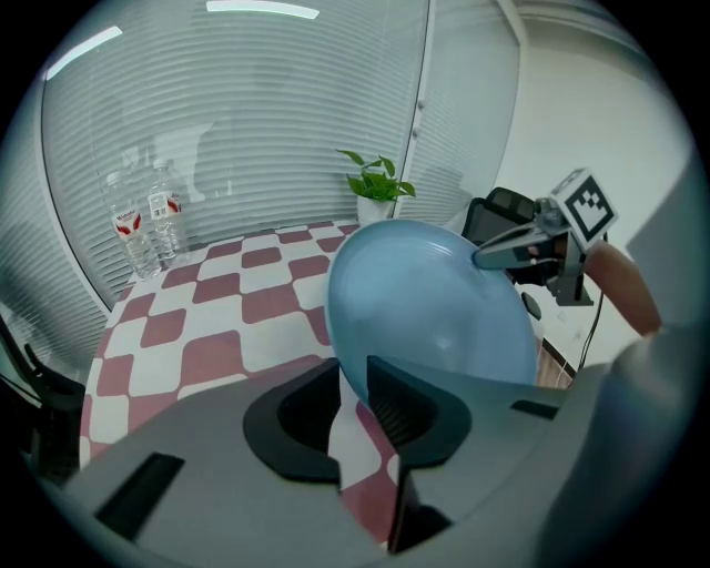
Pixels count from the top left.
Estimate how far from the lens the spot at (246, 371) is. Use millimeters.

About 157 mm.

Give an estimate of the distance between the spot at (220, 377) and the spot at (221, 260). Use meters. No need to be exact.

~0.26 m

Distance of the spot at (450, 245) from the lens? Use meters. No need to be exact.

Looks like 0.20 m.

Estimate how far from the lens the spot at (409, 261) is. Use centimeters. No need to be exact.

Approximately 19 cm.

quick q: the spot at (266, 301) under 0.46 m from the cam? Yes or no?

yes

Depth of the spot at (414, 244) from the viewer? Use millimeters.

The depth is 205 mm.

